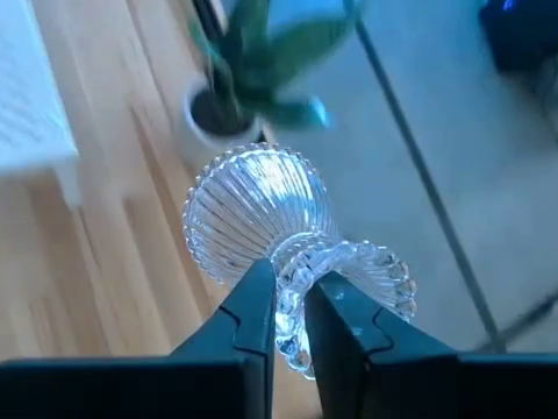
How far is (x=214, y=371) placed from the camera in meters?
0.034

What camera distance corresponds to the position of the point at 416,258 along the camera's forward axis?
176.3 cm

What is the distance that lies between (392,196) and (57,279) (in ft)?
5.277

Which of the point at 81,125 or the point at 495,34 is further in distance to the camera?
the point at 495,34

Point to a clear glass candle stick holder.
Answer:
(263,221)

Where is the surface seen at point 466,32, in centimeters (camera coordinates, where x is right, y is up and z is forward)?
(118.6, 112.5, 243.9)

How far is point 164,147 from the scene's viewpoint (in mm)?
472

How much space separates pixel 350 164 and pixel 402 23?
1.031 metres

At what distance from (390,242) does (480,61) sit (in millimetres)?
1502

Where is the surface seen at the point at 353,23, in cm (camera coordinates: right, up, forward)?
(6.9, 17.3, 35.4)

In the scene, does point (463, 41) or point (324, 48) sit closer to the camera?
point (324, 48)

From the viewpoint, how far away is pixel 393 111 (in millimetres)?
1948

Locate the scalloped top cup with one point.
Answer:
(373, 274)

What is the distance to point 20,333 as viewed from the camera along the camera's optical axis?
0.358 m

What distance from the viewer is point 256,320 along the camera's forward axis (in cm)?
6.9

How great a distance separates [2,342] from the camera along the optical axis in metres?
0.350

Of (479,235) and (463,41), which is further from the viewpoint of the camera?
(463,41)

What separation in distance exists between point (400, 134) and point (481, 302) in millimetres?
909

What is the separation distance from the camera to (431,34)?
227.1 centimetres
